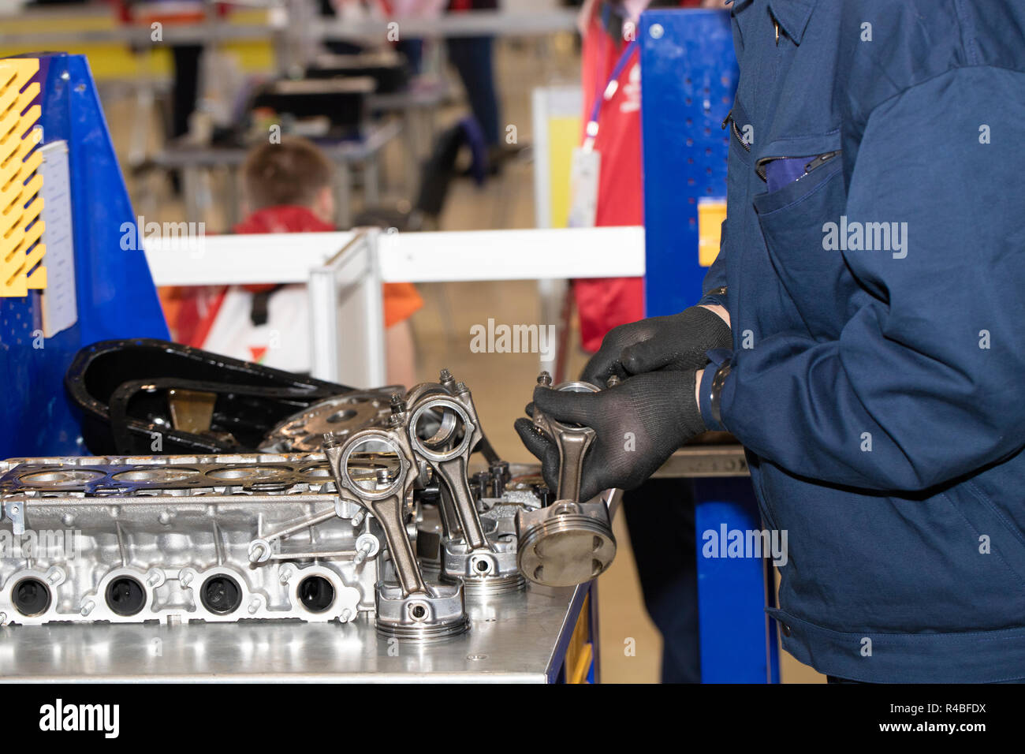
> Estimate, in the real 3D scene, the distance from the black work glove near (619, 428) to the blue equipment stand near (673, 287). Roughly is fine. Tell me briefly.
Best guess: 0.9 m.
> Please check if the black work glove near (619, 428)'s width goes beyond 0.16 m.
no
> Distance of the blue equipment stand near (673, 287) from the lens? Roughly is fine. Tell me briefly.
Roughly 2.6 m.
> Would the piston and connecting rod assembly near (569, 517) go between two walls 0.2 m apart?
yes
